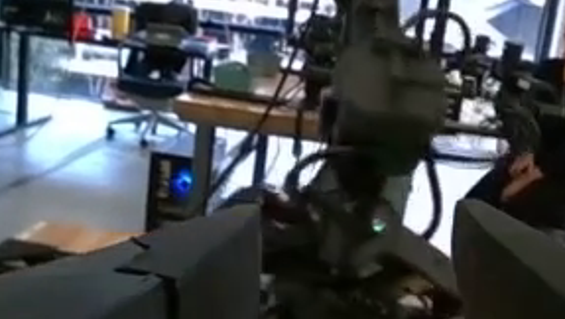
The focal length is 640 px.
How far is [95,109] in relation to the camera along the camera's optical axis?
4697 millimetres

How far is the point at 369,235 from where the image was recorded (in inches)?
13.70

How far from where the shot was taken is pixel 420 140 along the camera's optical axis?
354 millimetres

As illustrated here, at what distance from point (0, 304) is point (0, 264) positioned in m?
0.719

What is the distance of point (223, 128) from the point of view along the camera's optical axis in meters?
2.060

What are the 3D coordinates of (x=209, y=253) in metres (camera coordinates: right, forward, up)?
(-0.009, 0.083, -0.012)

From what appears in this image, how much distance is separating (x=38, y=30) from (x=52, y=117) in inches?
32.64

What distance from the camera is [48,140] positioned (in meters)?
4.256

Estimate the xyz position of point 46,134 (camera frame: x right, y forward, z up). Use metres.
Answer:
(-1.621, 4.413, 0.174)

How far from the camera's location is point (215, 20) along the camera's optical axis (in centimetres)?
442.7

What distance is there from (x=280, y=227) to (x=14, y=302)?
0.296 metres

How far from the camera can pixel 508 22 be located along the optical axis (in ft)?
14.209

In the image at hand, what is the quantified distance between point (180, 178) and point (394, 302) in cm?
228.5

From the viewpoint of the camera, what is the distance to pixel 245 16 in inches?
172.92

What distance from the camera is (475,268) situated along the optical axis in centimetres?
9.3

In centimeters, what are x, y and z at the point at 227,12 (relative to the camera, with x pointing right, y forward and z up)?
(-38.2, 440.5, 102.5)
